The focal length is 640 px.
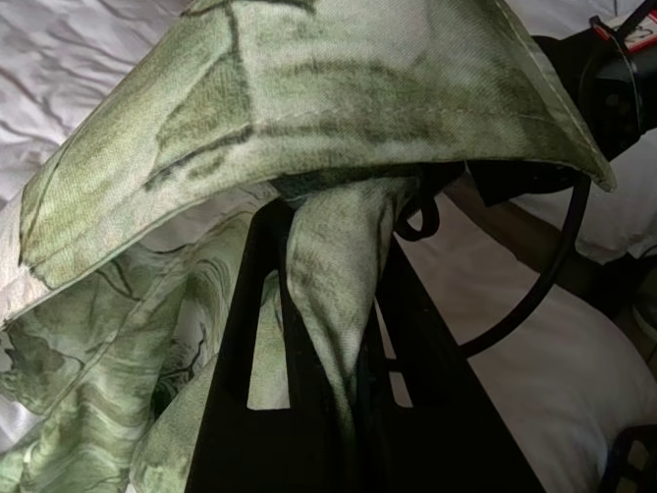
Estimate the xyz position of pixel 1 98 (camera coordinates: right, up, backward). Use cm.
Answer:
(-38.5, 17.3, -70.8)

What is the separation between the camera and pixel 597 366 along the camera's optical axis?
731 millimetres

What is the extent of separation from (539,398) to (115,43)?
0.67m

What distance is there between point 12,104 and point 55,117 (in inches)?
2.08

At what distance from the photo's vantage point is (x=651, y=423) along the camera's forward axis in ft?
2.32

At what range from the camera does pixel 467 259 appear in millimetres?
767

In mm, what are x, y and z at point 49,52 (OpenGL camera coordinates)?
(-357, 247, -777)

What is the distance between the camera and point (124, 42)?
824mm

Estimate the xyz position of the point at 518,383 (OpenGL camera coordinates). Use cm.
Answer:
(19.0, -14.1, -67.7)

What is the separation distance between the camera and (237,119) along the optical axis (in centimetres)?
10.9

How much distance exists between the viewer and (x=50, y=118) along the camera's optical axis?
2.341ft

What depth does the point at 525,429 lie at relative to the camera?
645 millimetres

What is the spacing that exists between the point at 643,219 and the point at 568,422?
0.62 m

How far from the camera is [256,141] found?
107 millimetres

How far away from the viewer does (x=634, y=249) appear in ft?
4.02
